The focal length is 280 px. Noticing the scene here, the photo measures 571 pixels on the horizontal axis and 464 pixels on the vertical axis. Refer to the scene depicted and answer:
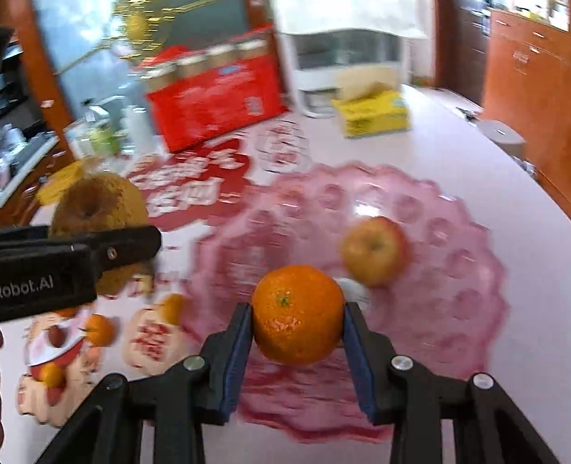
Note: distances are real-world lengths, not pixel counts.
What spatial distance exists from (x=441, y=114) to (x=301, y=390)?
0.612 m

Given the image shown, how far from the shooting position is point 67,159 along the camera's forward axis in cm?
67.6

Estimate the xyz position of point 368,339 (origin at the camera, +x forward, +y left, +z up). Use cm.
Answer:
(8.9, -2.9, -3.7)

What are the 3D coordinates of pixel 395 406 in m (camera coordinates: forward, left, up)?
(0.061, -0.030, -0.048)

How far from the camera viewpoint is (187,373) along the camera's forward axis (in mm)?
72

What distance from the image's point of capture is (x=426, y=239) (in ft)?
0.845

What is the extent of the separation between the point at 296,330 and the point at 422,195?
0.751ft

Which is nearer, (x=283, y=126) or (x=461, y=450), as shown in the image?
(x=461, y=450)

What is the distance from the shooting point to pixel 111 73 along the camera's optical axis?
0.586 m

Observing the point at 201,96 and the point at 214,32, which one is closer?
the point at 201,96

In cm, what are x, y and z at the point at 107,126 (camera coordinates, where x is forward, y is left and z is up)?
(60.0, 47.8, 28.2)

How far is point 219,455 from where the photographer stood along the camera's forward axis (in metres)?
0.178

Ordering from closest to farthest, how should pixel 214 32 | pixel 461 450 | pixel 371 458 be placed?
pixel 461 450 → pixel 371 458 → pixel 214 32

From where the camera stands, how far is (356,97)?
469mm

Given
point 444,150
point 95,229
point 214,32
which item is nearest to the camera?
point 95,229

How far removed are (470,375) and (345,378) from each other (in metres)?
0.098

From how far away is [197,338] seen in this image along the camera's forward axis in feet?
0.627

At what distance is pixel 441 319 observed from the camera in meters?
0.203

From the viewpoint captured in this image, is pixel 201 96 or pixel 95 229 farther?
pixel 201 96

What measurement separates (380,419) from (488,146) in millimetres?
548

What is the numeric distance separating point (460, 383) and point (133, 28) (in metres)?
0.864

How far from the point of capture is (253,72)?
0.523 m

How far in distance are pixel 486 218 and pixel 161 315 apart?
425 millimetres
